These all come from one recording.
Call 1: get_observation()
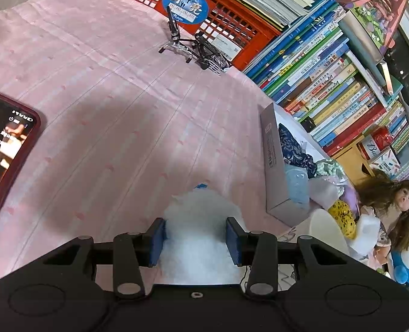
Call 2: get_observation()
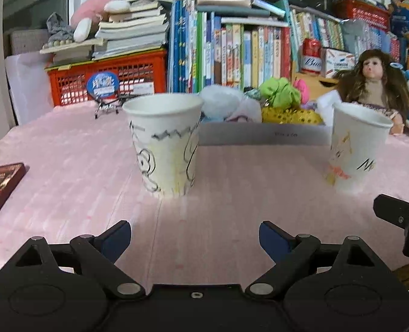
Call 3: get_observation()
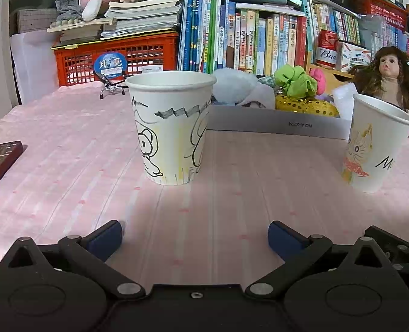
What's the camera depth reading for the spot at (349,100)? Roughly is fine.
308 mm
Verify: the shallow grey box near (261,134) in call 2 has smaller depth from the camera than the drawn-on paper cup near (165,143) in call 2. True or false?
false
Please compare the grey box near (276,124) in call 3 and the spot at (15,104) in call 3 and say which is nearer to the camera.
the grey box near (276,124) in call 3
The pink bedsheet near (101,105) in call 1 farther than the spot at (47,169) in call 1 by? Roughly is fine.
61 mm
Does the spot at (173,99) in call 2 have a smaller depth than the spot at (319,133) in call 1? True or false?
true
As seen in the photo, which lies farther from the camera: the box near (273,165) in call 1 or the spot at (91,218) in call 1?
the box near (273,165) in call 1
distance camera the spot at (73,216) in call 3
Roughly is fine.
156 mm
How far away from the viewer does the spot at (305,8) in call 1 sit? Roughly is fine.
352 mm
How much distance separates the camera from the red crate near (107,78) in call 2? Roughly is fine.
577 mm
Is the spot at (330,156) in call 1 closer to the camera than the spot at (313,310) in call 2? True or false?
false
